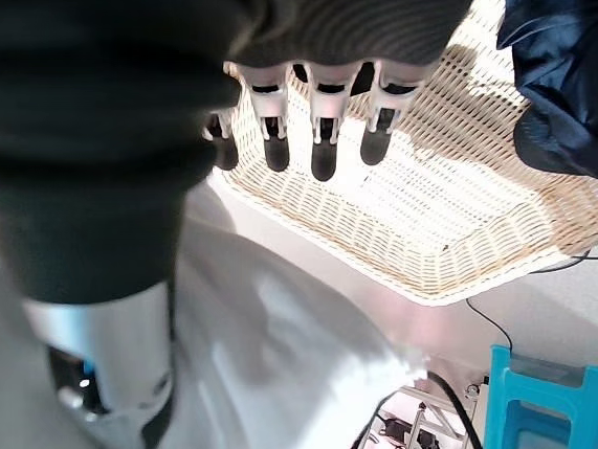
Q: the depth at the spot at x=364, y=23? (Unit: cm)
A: It's about 7.5 cm away.
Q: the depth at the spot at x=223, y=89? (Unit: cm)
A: It's about 6.2 cm away.
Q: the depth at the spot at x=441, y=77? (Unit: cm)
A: It's about 32.1 cm away.
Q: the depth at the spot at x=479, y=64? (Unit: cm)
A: It's about 30.1 cm away.
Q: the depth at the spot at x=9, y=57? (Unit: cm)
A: It's about 4.3 cm away.
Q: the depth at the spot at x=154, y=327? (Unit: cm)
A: It's about 8.2 cm away.
